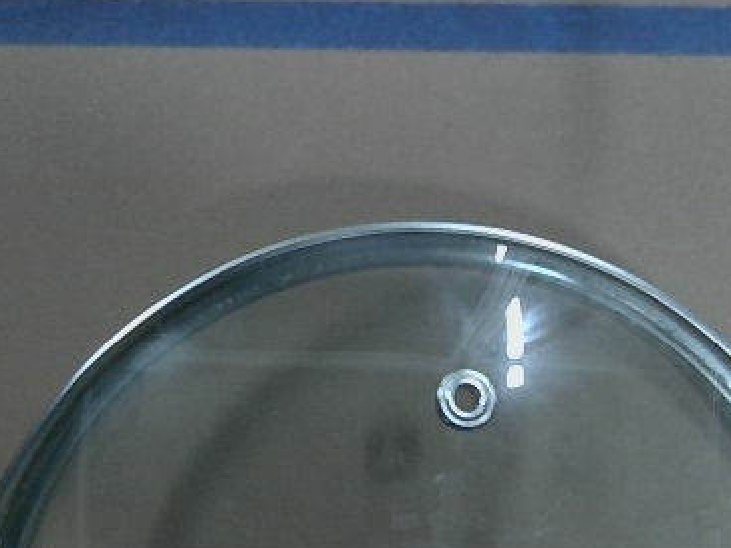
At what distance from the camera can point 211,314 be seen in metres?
0.194

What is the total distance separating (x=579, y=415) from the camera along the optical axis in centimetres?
19.0

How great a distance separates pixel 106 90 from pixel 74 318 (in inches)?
1.91

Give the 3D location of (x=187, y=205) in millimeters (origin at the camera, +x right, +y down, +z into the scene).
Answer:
(-37, -14, 194)

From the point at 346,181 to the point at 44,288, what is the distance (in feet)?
0.223

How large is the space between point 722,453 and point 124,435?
0.124 m

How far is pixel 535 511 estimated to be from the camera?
7.55 inches

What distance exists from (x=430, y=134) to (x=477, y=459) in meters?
0.068

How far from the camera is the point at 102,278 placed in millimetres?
195

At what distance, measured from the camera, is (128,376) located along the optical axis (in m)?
0.196

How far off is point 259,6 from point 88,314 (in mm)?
74

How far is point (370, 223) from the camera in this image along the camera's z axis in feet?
0.628

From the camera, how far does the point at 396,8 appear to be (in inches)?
7.46

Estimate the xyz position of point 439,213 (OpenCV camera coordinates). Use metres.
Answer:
(0.015, -0.013, 0.190)

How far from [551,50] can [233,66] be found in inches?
2.58

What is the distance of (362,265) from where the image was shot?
7.57 inches

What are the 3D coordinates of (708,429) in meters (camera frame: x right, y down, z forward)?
(0.070, 0.032, 0.188)

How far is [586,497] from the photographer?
7.51 inches
